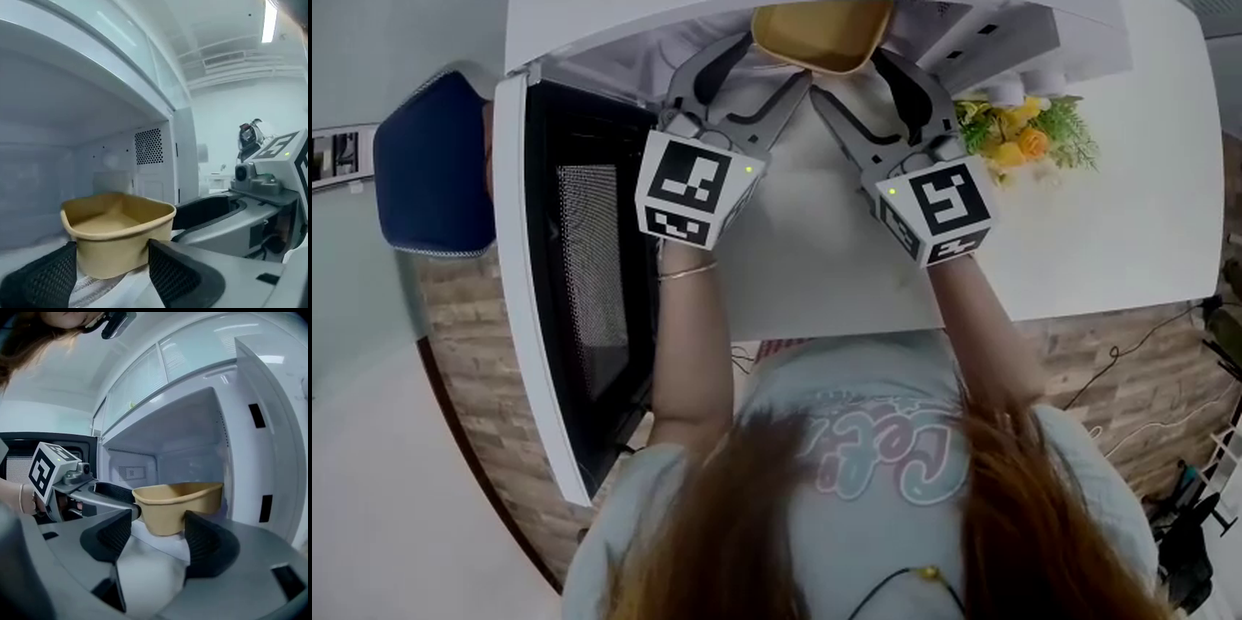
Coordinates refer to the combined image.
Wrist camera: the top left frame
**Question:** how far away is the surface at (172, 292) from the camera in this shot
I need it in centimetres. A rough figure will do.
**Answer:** Around 5 cm

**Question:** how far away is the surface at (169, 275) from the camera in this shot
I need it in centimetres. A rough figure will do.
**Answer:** Around 6 cm

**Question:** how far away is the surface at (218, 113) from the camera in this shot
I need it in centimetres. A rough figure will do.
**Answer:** Around 318 cm

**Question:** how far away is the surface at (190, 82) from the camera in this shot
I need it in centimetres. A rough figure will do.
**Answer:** Around 308 cm

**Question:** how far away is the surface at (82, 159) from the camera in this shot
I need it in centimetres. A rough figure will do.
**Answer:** Around 29 cm

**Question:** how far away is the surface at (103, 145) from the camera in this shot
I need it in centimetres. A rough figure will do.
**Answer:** Around 27 cm

